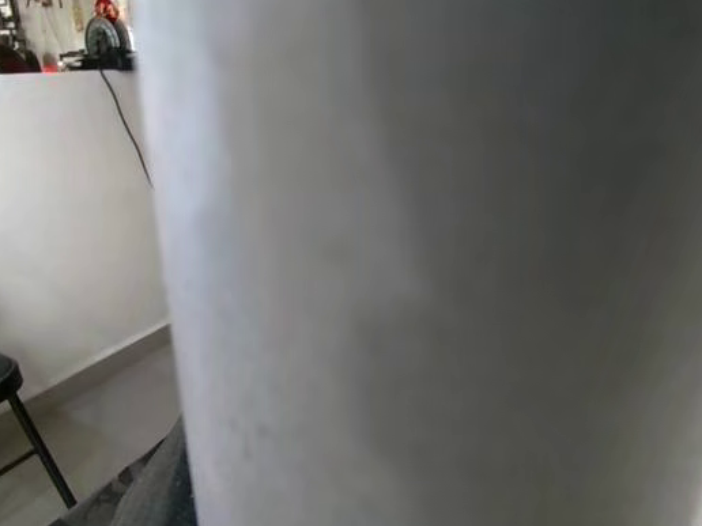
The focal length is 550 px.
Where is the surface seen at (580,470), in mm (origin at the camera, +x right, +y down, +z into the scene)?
(22, 20, 54)

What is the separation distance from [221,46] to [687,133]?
1.45 inches

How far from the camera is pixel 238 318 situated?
2.07 inches

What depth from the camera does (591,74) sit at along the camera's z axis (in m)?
0.041

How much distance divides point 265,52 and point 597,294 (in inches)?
1.32

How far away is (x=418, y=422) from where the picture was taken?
50 millimetres

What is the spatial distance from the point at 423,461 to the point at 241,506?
0.072 feet

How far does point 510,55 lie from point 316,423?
0.036m

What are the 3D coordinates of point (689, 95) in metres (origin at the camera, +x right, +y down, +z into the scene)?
(0.025, -0.012, 0.042)

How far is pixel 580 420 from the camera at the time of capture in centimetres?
5.2

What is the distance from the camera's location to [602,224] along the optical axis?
44 mm

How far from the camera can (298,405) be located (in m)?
0.053

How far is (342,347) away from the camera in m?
0.050

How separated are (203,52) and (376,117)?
1.5cm

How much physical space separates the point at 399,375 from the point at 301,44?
0.029 metres

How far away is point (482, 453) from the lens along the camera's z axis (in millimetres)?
51

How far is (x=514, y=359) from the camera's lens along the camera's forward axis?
0.048 metres

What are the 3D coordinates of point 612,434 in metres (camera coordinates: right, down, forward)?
(0.025, 0.016, 0.054)
